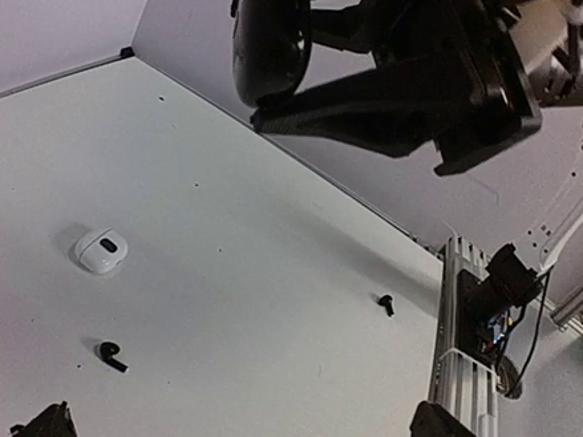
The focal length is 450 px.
What's the 3D distance the spot at (488,365) to the white case at (101,251)? about 55.0 cm
What's the 3D distance the spot at (377,177) to the spot at (452,0)? about 69.6 cm
What's the 3D distance the spot at (323,55) to the spot at (496,90)? about 62.9 cm
What's the 3D distance the spot at (539,425) to the spot at (510,98)? about 62.5 cm
the white case at (101,251) further than 20 cm from cam
(yes/no) yes
40 cm: is the spot at (323,55) farther than that from the camera? (yes/no) yes
The spot at (377,177): less than 40 cm from camera? (yes/no) no
